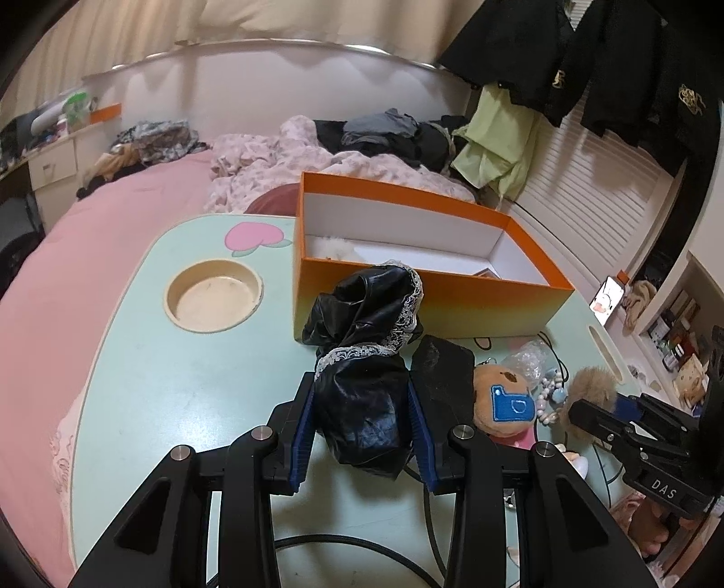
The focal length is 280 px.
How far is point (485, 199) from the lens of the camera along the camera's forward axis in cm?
101.7

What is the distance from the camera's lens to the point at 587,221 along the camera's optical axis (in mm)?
648

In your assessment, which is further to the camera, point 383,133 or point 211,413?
point 383,133

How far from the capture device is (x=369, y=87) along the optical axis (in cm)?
95.9

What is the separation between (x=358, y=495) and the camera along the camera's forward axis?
4.84 inches

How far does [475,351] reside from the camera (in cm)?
22.4

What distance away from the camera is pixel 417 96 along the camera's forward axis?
1016 millimetres

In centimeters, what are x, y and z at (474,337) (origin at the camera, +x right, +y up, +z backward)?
(9.7, -2.6, -23.1)

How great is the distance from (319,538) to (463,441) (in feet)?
0.300

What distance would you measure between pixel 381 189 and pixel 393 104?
113.7 cm

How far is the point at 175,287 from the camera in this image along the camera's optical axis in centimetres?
18.1

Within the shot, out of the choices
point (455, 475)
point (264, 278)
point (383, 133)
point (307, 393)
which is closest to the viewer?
point (455, 475)

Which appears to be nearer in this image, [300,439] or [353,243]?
[300,439]

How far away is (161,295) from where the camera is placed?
172 millimetres

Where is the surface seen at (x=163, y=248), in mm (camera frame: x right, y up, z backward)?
(-186, 55, -208)

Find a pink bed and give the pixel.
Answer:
(68, 253)

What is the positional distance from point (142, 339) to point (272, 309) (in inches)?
3.94

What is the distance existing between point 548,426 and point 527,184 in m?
0.978
